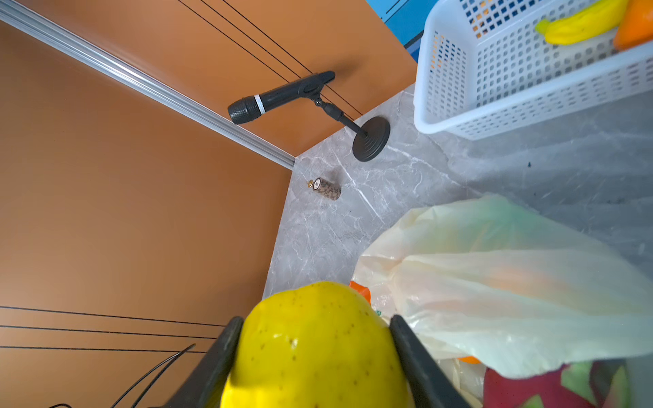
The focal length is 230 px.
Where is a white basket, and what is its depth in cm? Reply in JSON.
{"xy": [497, 81], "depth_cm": 37.2}
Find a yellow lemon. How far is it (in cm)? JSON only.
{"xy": [316, 354], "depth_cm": 6.8}
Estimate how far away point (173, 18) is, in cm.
53.8
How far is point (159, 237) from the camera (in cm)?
69.4
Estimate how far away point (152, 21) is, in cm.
55.5
